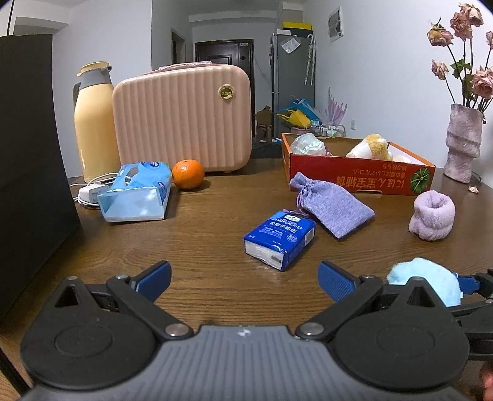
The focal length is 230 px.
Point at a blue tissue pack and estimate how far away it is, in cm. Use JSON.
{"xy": [280, 239], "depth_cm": 24.2}
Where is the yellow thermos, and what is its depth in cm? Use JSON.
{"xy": [92, 122], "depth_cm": 43.5}
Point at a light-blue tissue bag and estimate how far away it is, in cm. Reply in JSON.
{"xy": [137, 193], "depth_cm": 31.0}
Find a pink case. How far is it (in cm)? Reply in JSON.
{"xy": [182, 116], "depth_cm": 43.5}
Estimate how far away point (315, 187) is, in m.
0.339
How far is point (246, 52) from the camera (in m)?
3.935
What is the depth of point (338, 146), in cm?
58.4
